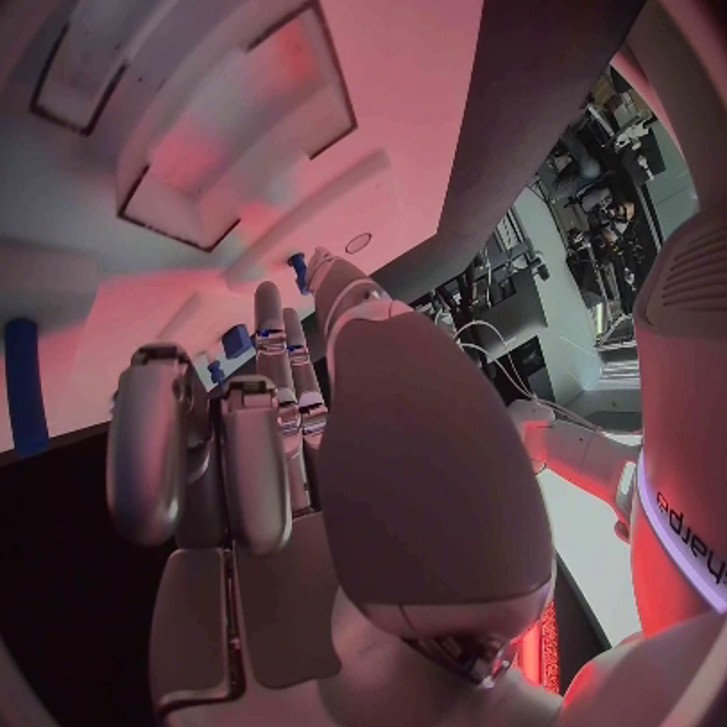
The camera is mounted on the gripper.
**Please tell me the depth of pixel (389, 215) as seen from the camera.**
It's 16.7 cm away.

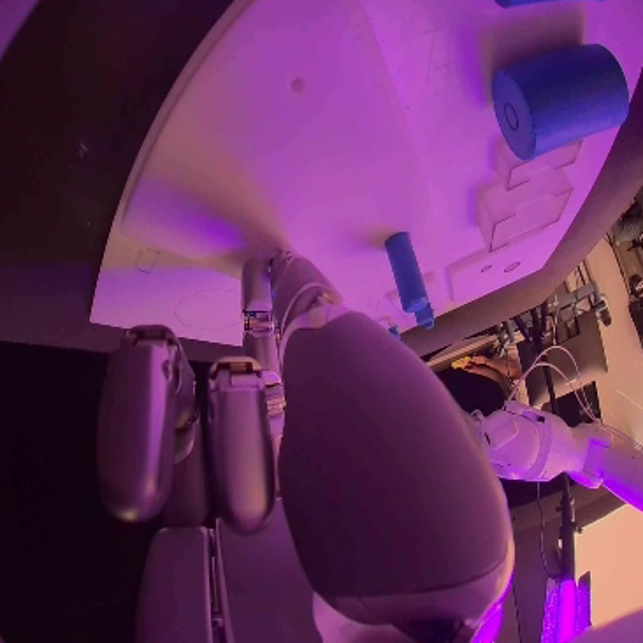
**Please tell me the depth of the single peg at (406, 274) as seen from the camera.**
It's 12.8 cm away.

